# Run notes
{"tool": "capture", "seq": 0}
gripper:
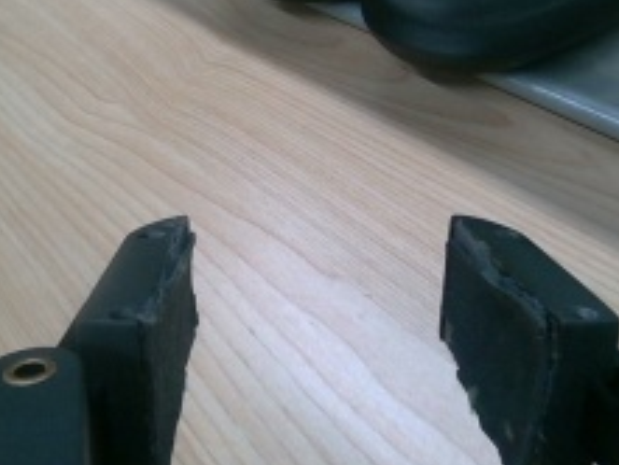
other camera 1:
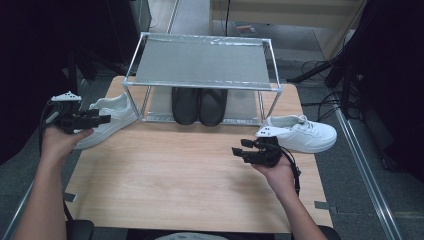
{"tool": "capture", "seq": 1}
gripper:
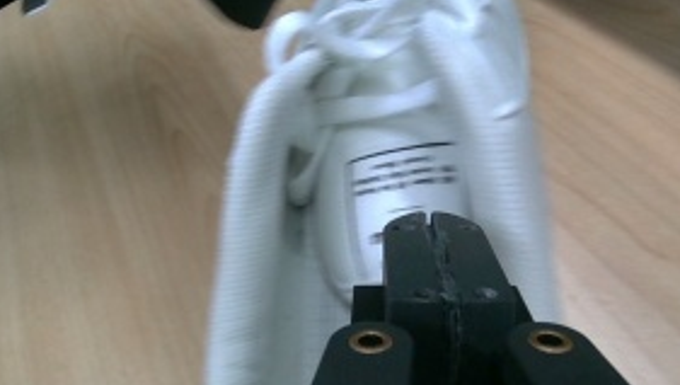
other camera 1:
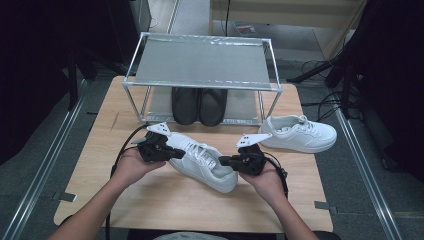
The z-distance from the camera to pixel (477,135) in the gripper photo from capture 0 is 24.3 cm.
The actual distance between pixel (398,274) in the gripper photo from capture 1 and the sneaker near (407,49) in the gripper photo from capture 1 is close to 8.7 cm.
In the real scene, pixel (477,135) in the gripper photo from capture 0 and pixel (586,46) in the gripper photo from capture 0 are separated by 6.1 cm, point to point.
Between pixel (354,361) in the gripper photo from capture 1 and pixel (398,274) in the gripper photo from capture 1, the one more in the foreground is pixel (354,361) in the gripper photo from capture 1.
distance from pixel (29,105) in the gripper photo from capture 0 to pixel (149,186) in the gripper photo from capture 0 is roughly 10.4 cm
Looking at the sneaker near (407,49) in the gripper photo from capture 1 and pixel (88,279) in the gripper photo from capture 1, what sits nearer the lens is the sneaker near (407,49) in the gripper photo from capture 1.
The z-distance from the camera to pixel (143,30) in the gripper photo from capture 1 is 37.1 cm.
